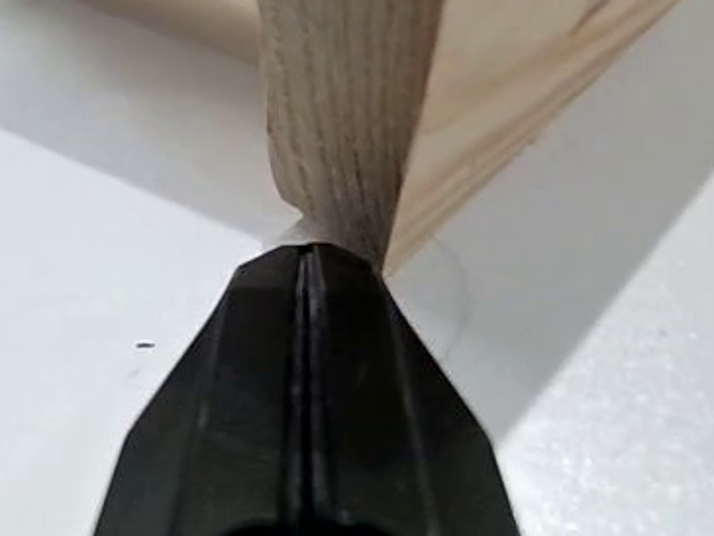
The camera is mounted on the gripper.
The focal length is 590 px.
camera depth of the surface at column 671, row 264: 11 cm
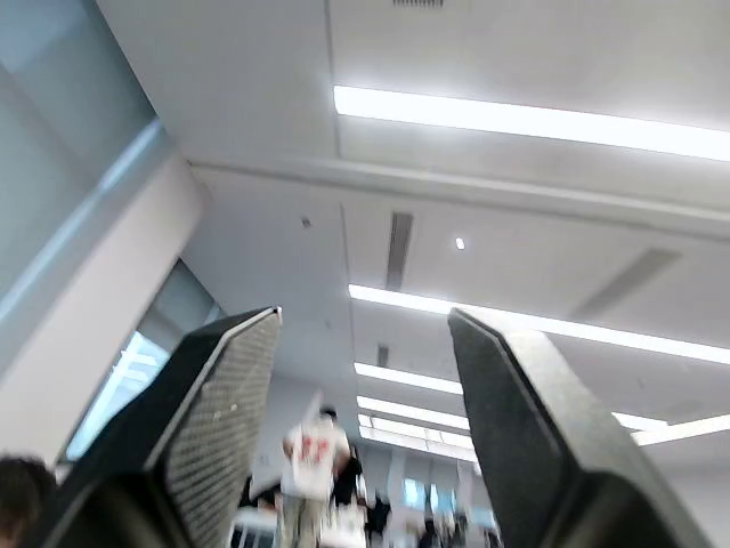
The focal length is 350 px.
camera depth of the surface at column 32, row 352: 132 cm
